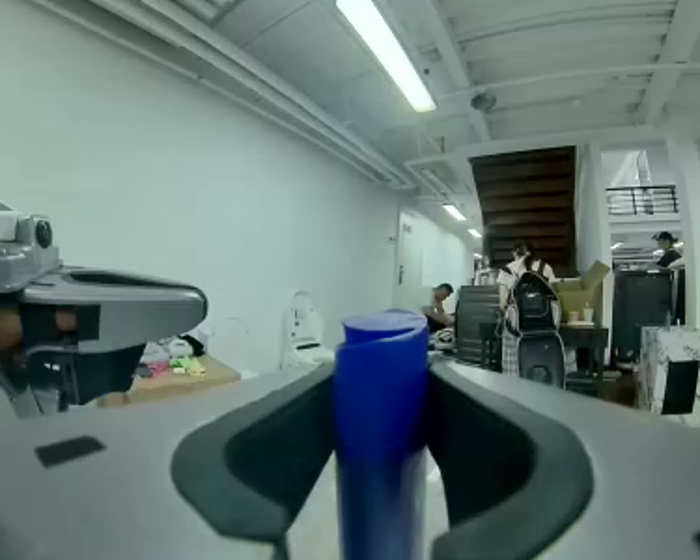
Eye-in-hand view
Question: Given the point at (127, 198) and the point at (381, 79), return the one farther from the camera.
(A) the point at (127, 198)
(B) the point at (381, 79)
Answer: B

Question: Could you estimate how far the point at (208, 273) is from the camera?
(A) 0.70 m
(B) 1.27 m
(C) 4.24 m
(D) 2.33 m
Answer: D

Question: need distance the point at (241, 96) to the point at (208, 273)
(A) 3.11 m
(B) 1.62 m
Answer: B

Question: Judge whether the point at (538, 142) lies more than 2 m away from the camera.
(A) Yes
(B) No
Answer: A

